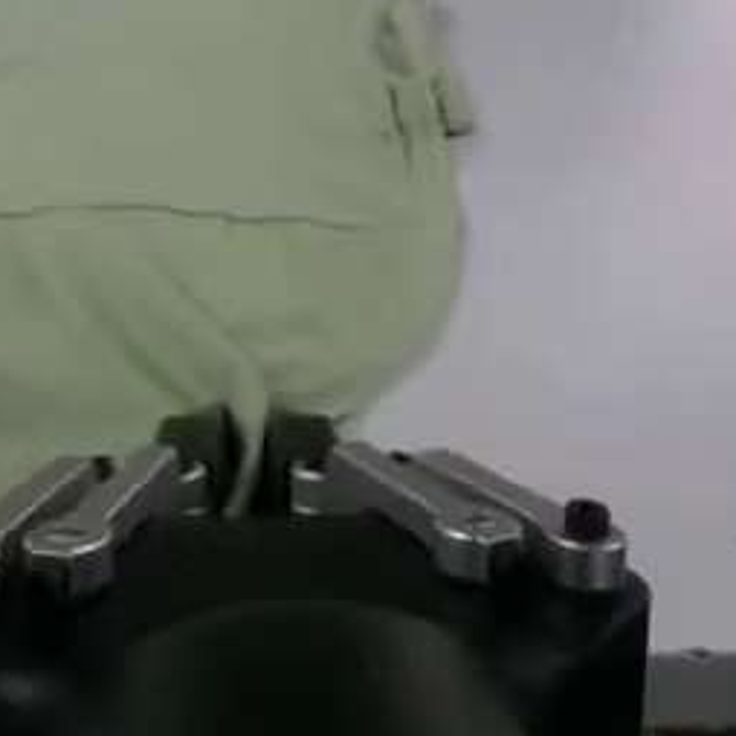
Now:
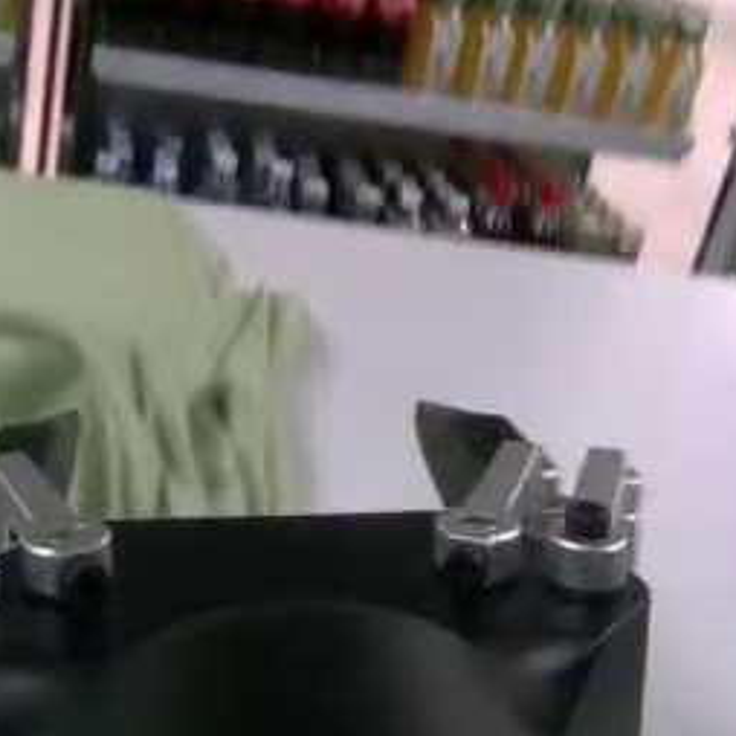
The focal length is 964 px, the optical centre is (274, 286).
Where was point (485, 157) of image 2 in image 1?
out of view
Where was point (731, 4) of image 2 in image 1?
out of view
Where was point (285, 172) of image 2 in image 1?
out of view
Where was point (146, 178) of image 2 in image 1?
out of view
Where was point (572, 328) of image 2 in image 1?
[627, 3]
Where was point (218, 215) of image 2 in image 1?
out of view
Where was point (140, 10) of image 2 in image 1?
out of view
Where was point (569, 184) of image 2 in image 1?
out of view
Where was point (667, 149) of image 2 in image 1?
out of view
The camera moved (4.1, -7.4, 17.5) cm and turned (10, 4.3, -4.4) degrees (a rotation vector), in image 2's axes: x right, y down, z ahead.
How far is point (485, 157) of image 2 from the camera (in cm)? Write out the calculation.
Match in image 1: out of view, so can't triangulate
Depth ≈ 158.9 cm
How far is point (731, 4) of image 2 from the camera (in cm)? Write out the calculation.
Match in image 1: out of view, so can't triangulate
Depth ≈ 156.8 cm
